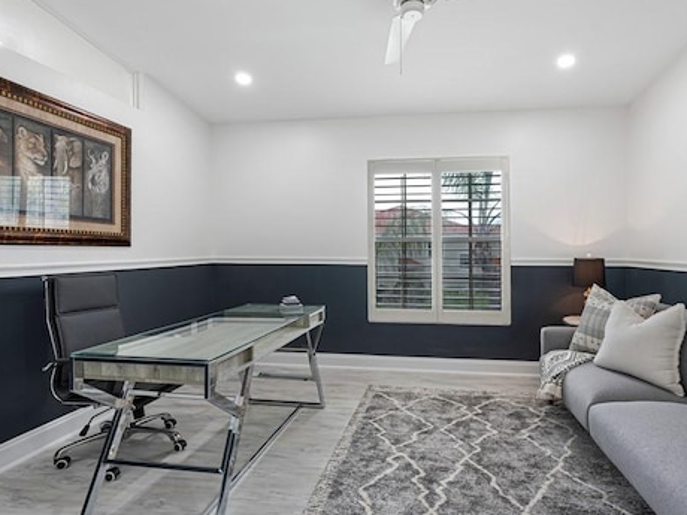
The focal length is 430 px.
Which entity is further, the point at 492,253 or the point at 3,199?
the point at 492,253

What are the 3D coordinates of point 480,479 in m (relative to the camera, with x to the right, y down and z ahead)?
(0.74, 1.19, 2.26)

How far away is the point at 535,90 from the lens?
3.68m

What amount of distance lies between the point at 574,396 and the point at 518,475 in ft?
2.04

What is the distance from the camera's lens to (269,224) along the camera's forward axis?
4.85 m

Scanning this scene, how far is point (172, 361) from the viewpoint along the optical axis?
6.16ft

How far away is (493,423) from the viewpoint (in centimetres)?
298

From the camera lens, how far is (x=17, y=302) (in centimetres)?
275

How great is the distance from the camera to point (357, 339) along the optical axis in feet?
15.1

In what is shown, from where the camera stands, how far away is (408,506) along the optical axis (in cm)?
206

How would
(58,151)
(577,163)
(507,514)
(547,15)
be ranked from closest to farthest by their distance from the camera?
(507,514), (547,15), (58,151), (577,163)

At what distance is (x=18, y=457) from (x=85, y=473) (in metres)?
0.50

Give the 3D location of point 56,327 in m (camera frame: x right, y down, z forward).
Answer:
(-1.60, 0.39, 2.61)

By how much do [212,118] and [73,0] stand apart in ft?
6.72

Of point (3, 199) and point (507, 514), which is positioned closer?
point (507, 514)

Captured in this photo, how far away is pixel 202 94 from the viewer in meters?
4.18

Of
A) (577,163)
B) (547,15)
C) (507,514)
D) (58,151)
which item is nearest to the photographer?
(507,514)

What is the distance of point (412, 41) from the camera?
2968 mm

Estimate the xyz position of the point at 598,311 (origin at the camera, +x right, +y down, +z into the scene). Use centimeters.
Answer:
(187, 39, 297)

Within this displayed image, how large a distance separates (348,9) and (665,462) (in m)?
2.84

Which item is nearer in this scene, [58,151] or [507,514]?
[507,514]

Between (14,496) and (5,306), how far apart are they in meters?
1.01

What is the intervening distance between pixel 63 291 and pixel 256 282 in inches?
91.6
